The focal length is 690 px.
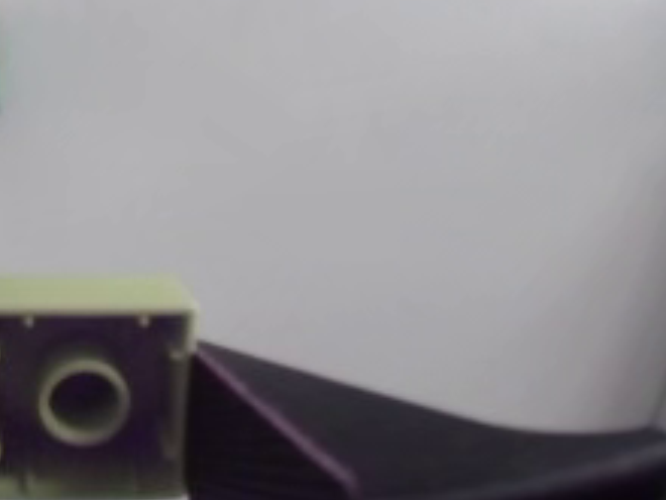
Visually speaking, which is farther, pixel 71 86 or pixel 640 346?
pixel 640 346

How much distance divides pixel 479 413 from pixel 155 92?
15.1 cm

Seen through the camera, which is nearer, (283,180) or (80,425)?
(80,425)

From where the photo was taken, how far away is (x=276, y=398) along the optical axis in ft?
0.245

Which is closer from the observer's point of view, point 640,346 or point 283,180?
point 283,180

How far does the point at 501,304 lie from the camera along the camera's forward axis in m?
0.235

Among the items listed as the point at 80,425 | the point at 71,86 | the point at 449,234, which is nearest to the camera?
the point at 80,425

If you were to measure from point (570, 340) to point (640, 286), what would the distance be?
1.75 inches

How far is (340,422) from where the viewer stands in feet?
0.222

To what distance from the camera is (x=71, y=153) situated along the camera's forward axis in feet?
0.585

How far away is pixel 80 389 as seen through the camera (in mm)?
92

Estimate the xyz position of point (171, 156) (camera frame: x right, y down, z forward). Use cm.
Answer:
(-4.6, -2.7, 19.0)

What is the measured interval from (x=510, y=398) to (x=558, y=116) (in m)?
0.101

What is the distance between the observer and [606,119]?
258 mm

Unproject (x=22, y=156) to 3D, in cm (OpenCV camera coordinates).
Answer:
(-8.5, -2.6, 17.3)

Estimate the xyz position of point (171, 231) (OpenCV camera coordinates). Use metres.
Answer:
(-0.046, -0.005, 0.190)

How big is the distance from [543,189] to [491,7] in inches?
2.60

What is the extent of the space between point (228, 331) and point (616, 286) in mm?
158

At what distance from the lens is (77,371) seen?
0.089 meters

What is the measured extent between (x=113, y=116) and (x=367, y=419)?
0.142m

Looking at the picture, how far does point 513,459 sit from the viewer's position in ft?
0.183

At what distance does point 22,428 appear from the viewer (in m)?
0.088

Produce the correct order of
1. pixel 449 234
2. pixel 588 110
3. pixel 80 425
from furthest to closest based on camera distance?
pixel 588 110 > pixel 449 234 > pixel 80 425
